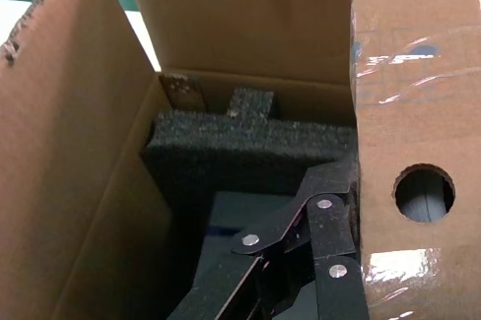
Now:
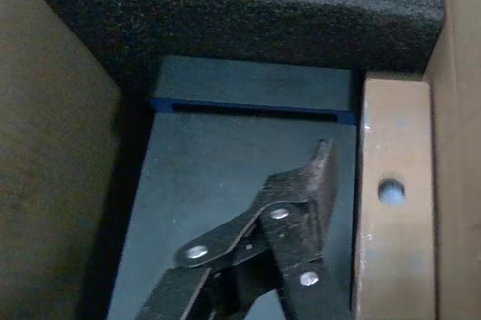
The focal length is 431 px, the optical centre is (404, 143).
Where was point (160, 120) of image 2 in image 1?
[208, 243]
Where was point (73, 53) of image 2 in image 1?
[151, 193]
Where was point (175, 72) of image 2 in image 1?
[226, 202]
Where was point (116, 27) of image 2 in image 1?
[187, 173]
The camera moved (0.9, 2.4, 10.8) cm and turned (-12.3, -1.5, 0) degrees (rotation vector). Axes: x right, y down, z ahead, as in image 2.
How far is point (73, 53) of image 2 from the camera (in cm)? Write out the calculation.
Same point in image 1: (151, 193)
Lens distortion: too large to triangulate
Depth ≈ 31.0 cm
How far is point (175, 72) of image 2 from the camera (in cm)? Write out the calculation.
Same point in image 1: (226, 202)
Lens distortion: small
Without the rotation = (226, 202) rotated by (12.3, 1.5, 0) degrees = (240, 109)
Disparity in x = 240 − 175 = 65 px
Pixels from centre = 240 − 404 = -164 px
Depth = (focal length × move right − pixels from centre × move ahead) / disparity = (431 × 0.9 − (-164) × 10.8) / 65 = (387.9 − (-1771.2)) / 65 = 2159.1 / 65 = 33.2 cm
